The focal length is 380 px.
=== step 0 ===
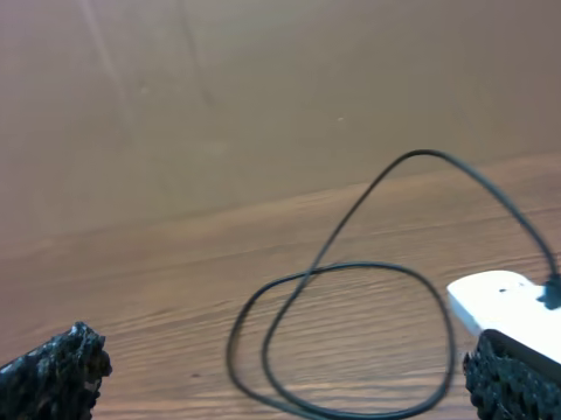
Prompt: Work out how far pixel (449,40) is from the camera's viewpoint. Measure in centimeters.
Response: 52.4cm.

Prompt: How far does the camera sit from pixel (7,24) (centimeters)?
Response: 57.6cm.

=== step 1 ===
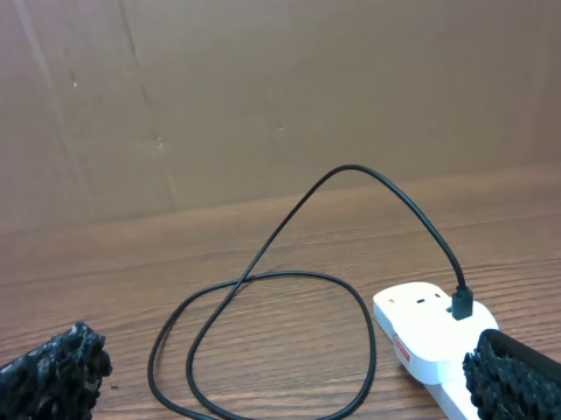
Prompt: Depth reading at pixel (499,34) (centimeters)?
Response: 54.3cm.

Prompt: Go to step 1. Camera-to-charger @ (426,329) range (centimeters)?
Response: 26.6cm.

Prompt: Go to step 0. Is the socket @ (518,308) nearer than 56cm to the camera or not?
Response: Yes.

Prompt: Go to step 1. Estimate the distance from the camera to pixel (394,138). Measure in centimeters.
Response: 60.6cm.

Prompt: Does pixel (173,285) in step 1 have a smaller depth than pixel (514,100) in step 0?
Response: Yes.

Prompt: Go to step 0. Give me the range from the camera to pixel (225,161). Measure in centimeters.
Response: 63.3cm.

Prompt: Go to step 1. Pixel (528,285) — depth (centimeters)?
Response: 36.5cm.

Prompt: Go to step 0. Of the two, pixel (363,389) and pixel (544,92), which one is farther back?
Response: Pixel (544,92).

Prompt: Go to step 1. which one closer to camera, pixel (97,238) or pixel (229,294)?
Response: Pixel (229,294).

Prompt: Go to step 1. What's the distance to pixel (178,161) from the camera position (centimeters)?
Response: 61.5cm.

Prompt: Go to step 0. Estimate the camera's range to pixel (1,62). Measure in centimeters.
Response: 60.1cm.

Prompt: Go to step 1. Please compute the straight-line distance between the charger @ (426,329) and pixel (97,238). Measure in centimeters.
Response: 50.9cm.

